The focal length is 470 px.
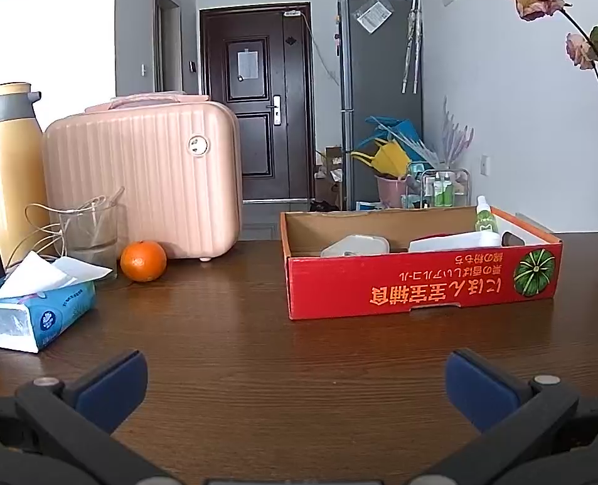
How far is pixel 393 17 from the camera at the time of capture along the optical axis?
2.906 meters

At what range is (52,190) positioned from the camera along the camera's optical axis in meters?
0.644

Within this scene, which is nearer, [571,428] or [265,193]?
[571,428]

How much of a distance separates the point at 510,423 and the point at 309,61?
16.131 feet

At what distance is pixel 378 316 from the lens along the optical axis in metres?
0.498

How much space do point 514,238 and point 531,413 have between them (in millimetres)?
585

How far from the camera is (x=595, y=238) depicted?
0.737 m

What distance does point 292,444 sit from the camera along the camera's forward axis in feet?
0.989

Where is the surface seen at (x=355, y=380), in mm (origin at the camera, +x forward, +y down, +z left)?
(379, 115, -47)

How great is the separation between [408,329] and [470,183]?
1.905m

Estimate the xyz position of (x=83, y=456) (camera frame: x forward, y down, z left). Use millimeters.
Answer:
(65, 35, 35)

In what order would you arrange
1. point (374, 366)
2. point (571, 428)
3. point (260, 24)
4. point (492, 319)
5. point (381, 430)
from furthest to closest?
point (260, 24) > point (492, 319) > point (374, 366) > point (381, 430) > point (571, 428)

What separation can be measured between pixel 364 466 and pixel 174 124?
0.513 metres

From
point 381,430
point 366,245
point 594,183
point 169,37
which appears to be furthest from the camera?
point 169,37

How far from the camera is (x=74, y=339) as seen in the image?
1.476 feet

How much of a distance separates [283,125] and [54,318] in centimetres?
454.7

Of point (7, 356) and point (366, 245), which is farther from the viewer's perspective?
point (366, 245)

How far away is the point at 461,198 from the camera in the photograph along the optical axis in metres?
2.186

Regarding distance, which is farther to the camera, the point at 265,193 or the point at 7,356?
the point at 265,193

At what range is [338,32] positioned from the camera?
305.2 centimetres

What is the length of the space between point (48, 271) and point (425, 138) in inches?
116.07

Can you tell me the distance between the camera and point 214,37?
4549mm

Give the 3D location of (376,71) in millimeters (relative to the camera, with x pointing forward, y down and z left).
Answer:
(3031, -1170, -532)
